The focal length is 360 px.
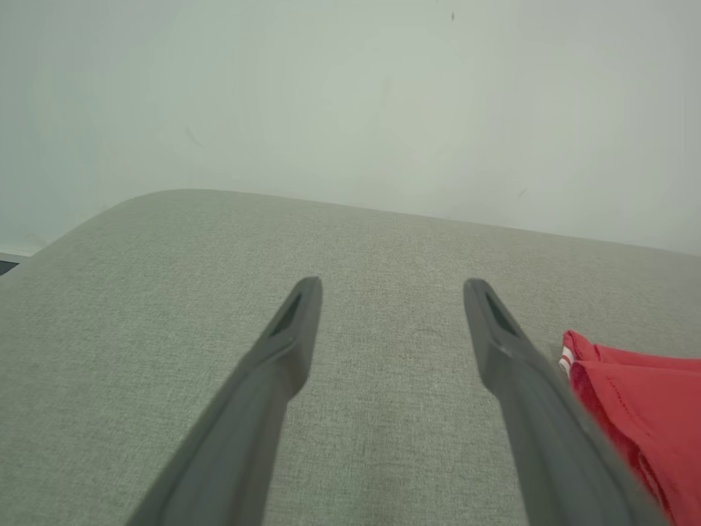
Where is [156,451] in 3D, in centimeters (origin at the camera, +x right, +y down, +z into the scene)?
(-10.2, 10.0, 18.6)

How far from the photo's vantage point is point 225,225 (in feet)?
1.312

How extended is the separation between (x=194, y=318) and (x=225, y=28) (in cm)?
49.8

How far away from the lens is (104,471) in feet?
0.581

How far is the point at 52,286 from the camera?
30.0 centimetres

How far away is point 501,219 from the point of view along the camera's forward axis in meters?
0.654

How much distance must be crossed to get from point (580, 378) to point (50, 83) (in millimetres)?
862

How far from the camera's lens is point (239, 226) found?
39.8 centimetres

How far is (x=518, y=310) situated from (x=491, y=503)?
0.163 meters

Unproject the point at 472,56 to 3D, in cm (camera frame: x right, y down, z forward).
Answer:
(18.8, -32.0, 53.5)

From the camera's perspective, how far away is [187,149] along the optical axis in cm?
65.4

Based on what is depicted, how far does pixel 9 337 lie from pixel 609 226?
842 millimetres

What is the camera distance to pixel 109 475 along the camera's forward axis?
0.577 feet

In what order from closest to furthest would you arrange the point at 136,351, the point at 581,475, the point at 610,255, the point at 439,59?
the point at 581,475 → the point at 136,351 → the point at 610,255 → the point at 439,59

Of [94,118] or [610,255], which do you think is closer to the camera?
[610,255]

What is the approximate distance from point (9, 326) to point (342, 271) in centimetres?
25.0

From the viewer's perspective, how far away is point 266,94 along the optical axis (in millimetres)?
597

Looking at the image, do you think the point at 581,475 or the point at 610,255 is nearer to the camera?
the point at 581,475

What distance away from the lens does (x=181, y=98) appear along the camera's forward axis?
0.613 m

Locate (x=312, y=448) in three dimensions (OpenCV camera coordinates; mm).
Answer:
(-20, 102, 191)

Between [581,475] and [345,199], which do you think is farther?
[345,199]

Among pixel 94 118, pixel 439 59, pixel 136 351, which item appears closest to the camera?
pixel 136 351

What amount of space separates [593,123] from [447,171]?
0.252 m
